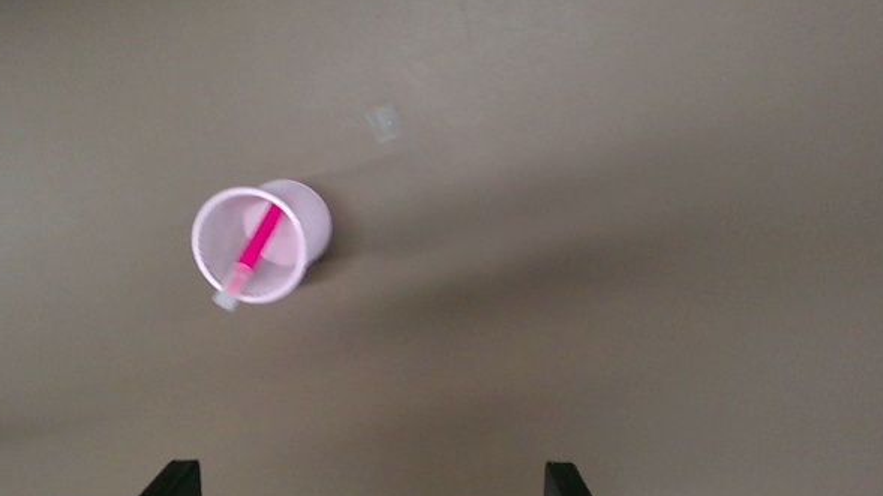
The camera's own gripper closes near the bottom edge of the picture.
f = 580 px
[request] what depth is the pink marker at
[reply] I'd estimate 0.44m.
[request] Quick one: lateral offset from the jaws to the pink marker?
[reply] From here, 0.12m left.
